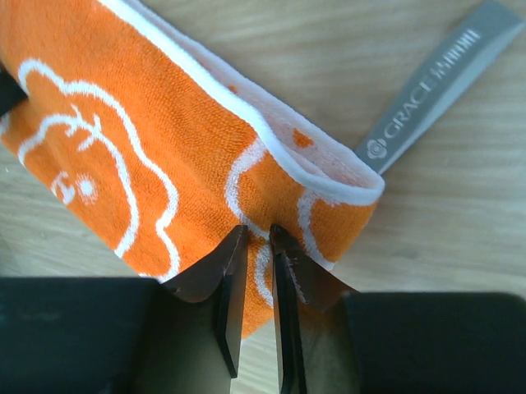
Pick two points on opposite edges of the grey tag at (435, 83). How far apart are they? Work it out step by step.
Actual size ≈ 1.5 cm
Endpoints: (418, 68), (454, 101)
Size in the image = √((454 - 418)² + (101 - 68)²) = 49 px
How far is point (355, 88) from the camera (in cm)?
11.1
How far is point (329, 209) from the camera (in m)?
0.123
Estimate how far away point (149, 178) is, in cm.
16.5
